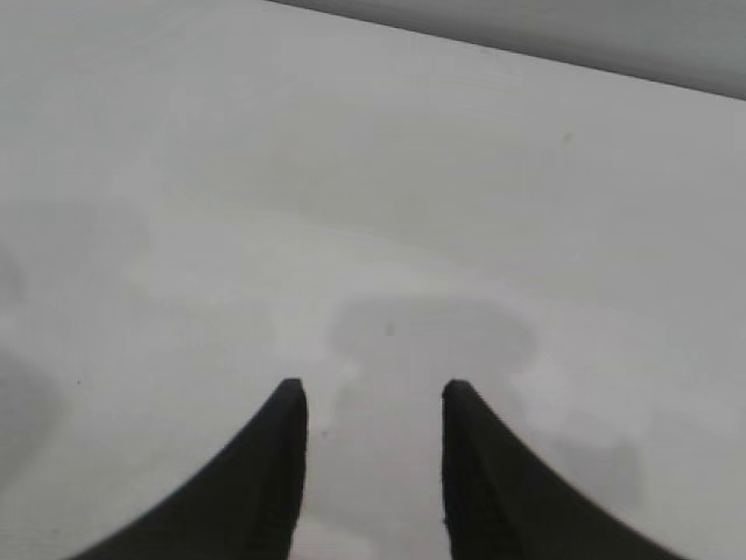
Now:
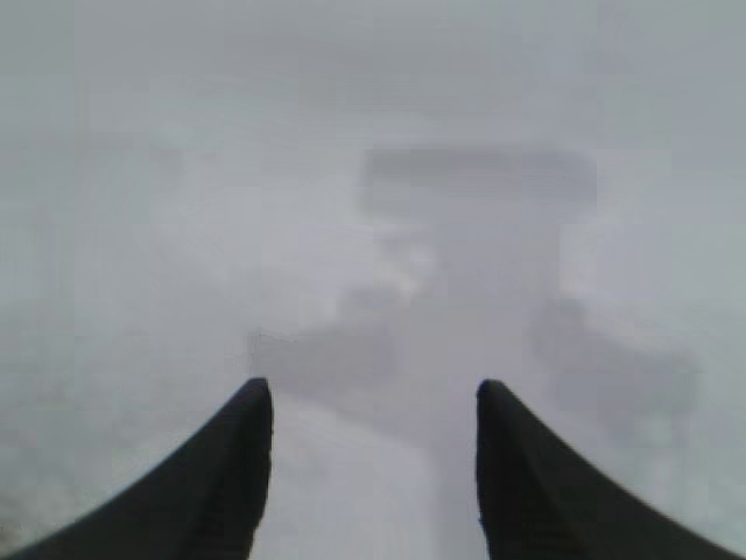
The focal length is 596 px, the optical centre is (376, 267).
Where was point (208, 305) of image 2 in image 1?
[355, 452]
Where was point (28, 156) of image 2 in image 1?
[211, 272]
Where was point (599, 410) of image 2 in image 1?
out of view
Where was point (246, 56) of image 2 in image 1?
[438, 231]
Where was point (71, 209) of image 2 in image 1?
[241, 330]
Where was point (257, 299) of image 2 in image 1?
[406, 457]
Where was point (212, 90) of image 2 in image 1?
[401, 253]
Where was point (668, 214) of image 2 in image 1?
out of view
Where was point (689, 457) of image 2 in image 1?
out of view
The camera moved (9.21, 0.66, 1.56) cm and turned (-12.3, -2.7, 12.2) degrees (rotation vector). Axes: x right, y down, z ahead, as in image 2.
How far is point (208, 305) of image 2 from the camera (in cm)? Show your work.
In image 1: (355, 452)
Lens distortion: small
With the camera's turn undone = (355, 452) rotated by (12.3, 2.7, -12.2) degrees = (408, 317)
Disparity in x = 408 - 208 = 200 px
Pixels from centre = 408 - 376 = 32 px
Depth = (focal length * move right - pixels from centre * move ahead) / disparity = (596 * 9.21 - 32 * 1.56) / 200 = (5489.16 - 49.92) / 200 = 5439.24 / 200 = 27.2 cm
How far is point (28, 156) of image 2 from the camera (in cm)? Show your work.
In image 1: (211, 272)
Lens distortion: small
With the camera's turn undone = (211, 272) rotated by (12.3, 2.7, -12.2) degrees = (230, 176)
Disparity in x = 230 - 28 = 202 px
Pixels from centre = 230 - 376 = -146 px
Depth = (focal length * move right - pixels from centre * move ahead) / disparity = (596 * 9.21 - (-146) * 1.56) / 202 = (5489.16 - (-227.76)) / 202 = 5716.92 / 202 = 28.3 cm
